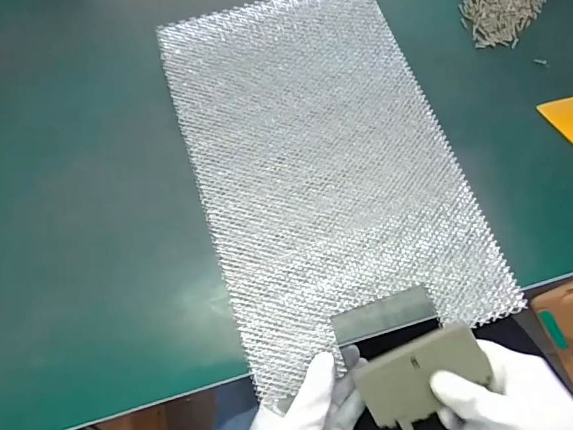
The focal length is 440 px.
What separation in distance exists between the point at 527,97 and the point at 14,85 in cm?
52.4

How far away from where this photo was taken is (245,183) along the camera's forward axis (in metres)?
0.363

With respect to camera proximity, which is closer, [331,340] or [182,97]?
[331,340]

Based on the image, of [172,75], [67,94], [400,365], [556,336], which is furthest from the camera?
[556,336]

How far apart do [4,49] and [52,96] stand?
0.064 meters

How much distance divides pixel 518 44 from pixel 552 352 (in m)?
0.859

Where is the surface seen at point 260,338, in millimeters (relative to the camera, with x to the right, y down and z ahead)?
(-16, 88, 324)

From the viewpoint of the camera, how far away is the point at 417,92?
0.368 meters

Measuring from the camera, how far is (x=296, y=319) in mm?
326

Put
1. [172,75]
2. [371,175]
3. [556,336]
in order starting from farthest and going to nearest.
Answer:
[556,336]
[172,75]
[371,175]

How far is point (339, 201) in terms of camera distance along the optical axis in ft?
1.150

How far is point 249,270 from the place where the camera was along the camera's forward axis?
339 millimetres

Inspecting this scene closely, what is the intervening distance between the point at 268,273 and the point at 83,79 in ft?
1.173

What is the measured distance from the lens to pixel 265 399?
1.040ft

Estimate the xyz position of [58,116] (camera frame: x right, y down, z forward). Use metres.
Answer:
(-0.247, -0.109, 0.516)

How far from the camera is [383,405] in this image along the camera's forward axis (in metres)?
0.303

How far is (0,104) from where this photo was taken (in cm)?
49.3

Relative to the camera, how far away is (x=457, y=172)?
0.343 metres

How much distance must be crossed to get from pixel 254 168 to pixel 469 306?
0.645 feet

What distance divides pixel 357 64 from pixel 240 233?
7.13 inches

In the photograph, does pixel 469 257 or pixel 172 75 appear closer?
pixel 469 257

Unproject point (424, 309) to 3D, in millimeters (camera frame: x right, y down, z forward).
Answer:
(103, 69, 320)

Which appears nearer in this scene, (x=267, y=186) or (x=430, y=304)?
(x=430, y=304)
